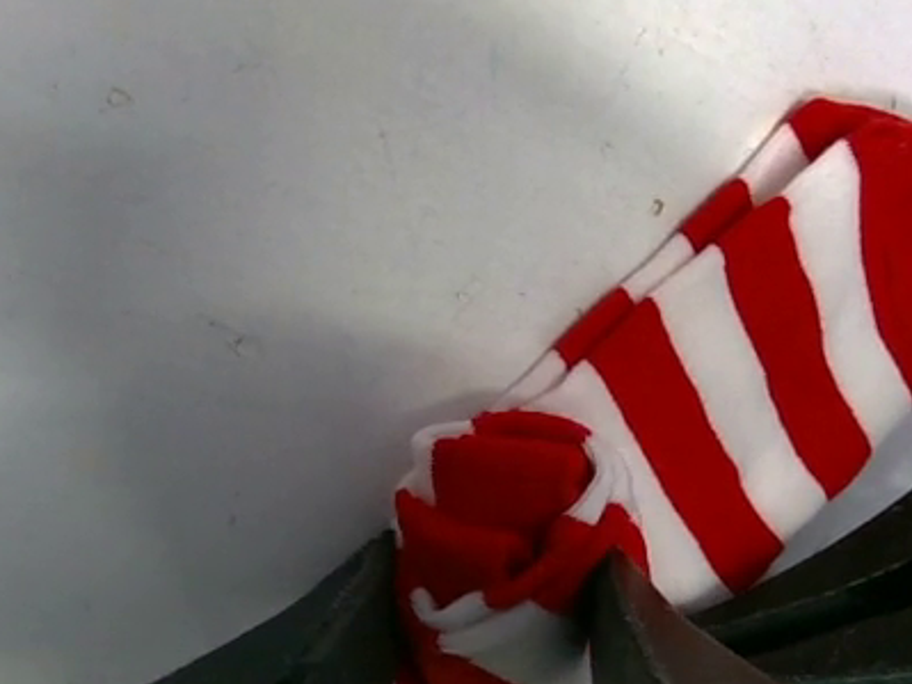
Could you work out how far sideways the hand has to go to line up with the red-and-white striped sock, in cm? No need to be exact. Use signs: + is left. -4
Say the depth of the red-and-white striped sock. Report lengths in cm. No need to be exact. 18
